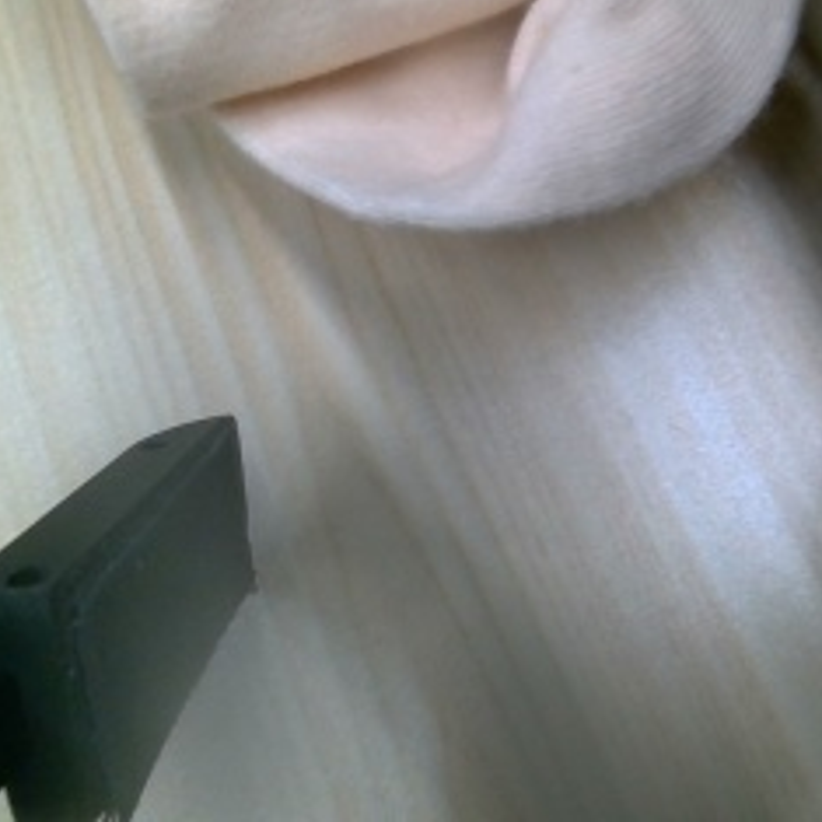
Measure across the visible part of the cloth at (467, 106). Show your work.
True span ≈ 7.0 cm
Edges: (148, 106), (760, 106)
Span in pixels = 760 - 148 = 612 px
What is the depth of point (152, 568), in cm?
6.9
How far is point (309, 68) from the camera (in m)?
0.092
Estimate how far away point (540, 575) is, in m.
0.101
